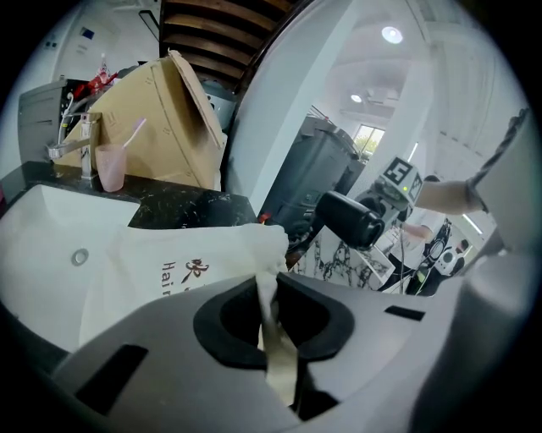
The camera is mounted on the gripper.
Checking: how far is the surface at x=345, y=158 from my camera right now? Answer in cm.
Around 83.1 cm.
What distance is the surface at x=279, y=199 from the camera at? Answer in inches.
Its depth is about 35.5 in.
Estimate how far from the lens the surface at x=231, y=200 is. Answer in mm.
It's about 380 mm away.
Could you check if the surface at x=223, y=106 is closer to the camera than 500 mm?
nope
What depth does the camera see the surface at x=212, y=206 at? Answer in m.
Estimated at 0.316 m.
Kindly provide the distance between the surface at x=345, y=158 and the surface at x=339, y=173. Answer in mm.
129 mm
